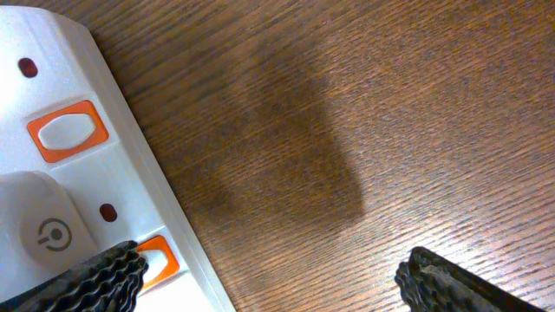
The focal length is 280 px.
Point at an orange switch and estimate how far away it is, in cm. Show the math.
Location: (66, 131)
Opposite edges: (59, 110), (76, 152)
Span in the image = √((76 - 59)² + (152 - 110)²) = 45 px
Physical span ≈ 1.6 cm
Distance = focal length × physical span / span in the image = 280 × 1.6 / 45 = 10.0 cm
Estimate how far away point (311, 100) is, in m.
0.11
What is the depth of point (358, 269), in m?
0.12
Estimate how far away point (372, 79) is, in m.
0.11
